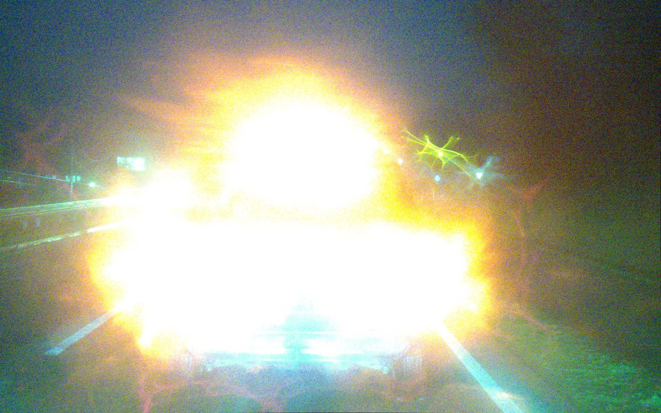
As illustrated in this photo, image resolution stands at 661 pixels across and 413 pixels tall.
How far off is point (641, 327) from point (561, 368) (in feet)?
9.43

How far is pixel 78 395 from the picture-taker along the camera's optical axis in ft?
27.2

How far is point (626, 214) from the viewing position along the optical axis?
3025cm

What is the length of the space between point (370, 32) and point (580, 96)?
114 feet

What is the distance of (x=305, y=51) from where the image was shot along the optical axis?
720 centimetres

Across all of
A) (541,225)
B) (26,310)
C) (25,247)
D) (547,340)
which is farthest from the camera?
(541,225)

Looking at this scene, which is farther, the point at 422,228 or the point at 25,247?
the point at 25,247

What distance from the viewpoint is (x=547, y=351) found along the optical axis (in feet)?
32.4

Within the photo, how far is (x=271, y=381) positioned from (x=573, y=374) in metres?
2.70

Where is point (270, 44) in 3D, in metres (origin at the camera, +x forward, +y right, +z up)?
(7.15, -0.35, 0.95)

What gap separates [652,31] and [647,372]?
24.9 m

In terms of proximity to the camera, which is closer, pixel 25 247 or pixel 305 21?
pixel 305 21

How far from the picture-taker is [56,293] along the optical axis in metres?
15.5

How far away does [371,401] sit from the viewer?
299 inches

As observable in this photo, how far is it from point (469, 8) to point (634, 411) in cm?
3795

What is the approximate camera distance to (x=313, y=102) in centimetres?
718

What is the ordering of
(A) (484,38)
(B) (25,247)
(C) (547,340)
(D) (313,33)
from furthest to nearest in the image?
(A) (484,38)
(B) (25,247)
(C) (547,340)
(D) (313,33)

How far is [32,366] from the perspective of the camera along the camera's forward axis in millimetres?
9437

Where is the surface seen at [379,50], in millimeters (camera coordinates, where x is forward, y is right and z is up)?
(7211, 312, 926)

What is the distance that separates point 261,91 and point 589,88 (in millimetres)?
32265

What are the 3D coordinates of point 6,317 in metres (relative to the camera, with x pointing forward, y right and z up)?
(12.54, -3.42, -1.22)

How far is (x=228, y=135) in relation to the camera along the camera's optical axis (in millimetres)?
7245
